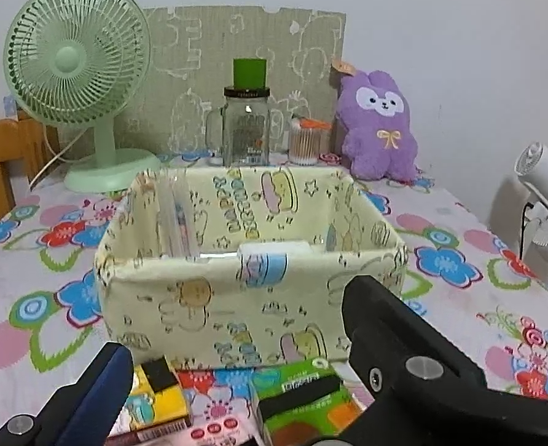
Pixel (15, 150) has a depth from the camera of 0.615 m.
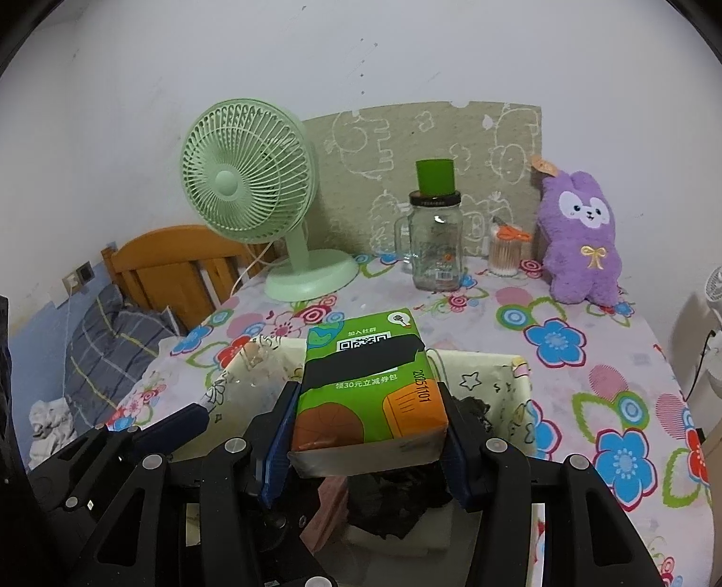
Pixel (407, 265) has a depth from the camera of 0.505 m.
